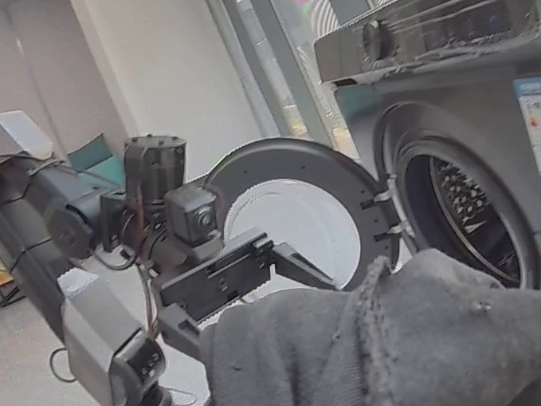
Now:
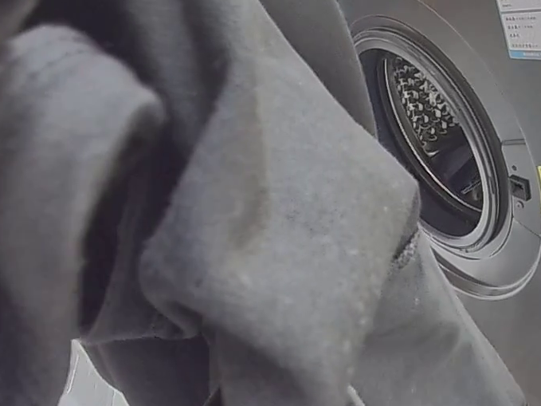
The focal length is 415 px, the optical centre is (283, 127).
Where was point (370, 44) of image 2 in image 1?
[419, 150]
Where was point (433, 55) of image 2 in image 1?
[476, 163]
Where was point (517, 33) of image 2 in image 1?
out of view
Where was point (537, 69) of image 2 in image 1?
out of view
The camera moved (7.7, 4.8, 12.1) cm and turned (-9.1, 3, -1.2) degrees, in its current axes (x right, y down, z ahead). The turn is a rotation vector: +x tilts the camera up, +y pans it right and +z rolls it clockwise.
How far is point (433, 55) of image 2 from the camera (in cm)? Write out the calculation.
In image 1: (476, 163)
Lens distortion: too large to triangulate
Depth ≈ 42.0 cm
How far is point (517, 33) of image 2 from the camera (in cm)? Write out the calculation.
In image 1: out of view, so can't triangulate
Depth ≈ 28.9 cm
